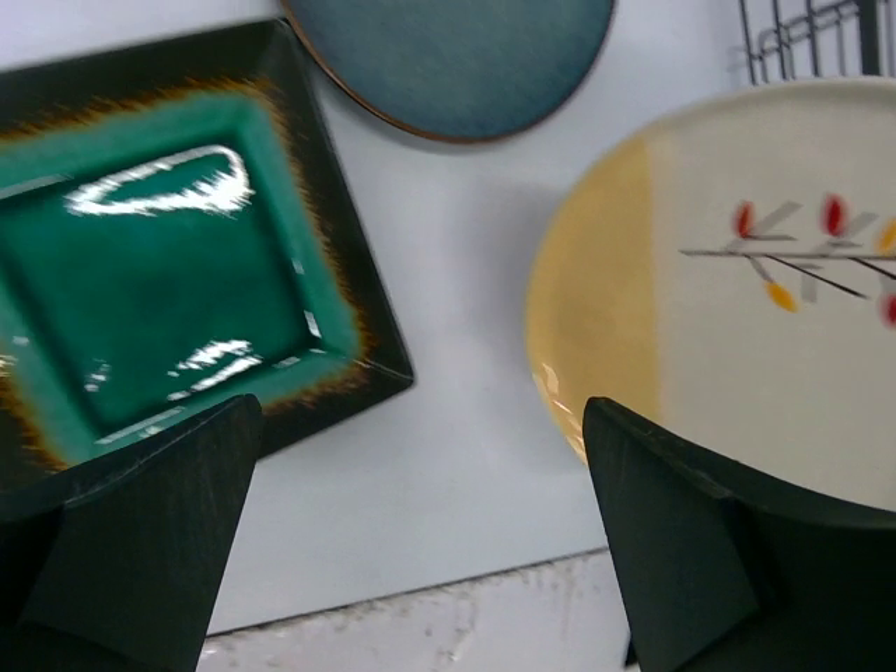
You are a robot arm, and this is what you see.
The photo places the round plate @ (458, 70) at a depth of 312 millimeters.
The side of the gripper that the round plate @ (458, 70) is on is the right.
